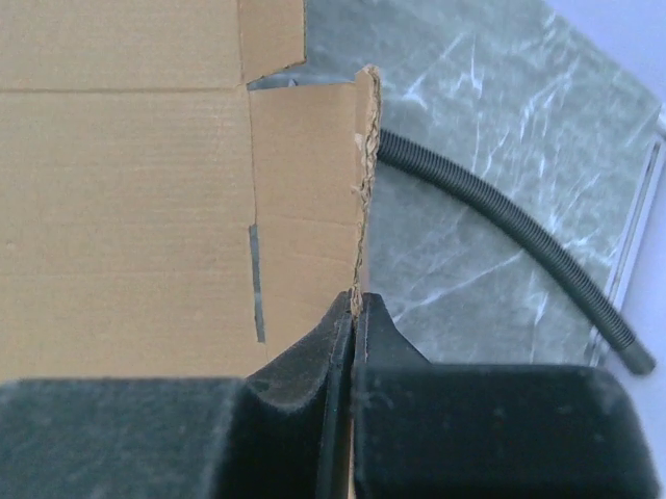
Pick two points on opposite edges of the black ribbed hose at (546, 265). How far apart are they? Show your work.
Actual span: about 30.1 cm
Endpoints: (386, 130), (644, 347)
Span in the image = sqrt((644 - 386)^2 + (347 - 130)^2) = 337 px
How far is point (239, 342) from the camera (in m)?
0.225
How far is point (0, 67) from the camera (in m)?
0.197
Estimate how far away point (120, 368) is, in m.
0.228
